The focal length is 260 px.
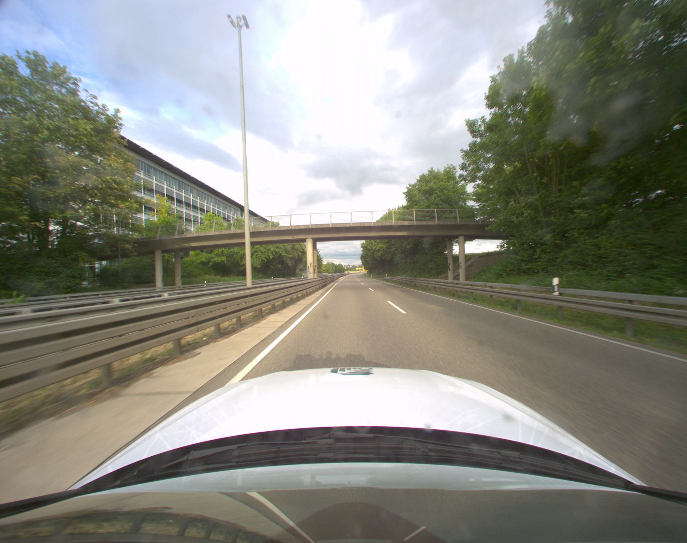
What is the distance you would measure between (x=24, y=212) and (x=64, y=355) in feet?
60.9

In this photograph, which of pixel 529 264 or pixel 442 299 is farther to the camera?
pixel 529 264

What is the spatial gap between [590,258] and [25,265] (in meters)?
30.8

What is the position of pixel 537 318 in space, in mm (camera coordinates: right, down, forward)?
(5900, 1485, 8015)

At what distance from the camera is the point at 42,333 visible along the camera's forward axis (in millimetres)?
2631

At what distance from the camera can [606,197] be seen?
1101cm

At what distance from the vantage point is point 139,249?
83.3 feet

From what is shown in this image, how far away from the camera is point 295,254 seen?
6238 cm

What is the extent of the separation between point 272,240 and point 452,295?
54.7 feet

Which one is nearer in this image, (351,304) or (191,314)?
(191,314)

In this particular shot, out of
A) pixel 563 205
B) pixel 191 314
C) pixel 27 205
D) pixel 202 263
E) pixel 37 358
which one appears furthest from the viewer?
pixel 202 263

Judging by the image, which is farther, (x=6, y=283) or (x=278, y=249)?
(x=278, y=249)

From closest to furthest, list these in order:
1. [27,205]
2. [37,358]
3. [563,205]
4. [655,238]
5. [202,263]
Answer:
[37,358] → [655,238] → [563,205] → [27,205] → [202,263]

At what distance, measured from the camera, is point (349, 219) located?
73.6 feet

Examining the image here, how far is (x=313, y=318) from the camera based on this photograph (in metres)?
8.70

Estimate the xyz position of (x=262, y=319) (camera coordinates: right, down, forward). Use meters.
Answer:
(-2.89, 1.63, 8.62)

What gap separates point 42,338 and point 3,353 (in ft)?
1.08

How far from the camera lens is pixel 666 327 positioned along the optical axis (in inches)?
281

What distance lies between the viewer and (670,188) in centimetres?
1208

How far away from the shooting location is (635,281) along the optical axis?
934 centimetres

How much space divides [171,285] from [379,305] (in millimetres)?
29013

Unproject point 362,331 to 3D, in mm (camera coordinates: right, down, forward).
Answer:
(382, 1564, 6651)

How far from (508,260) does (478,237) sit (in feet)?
27.0
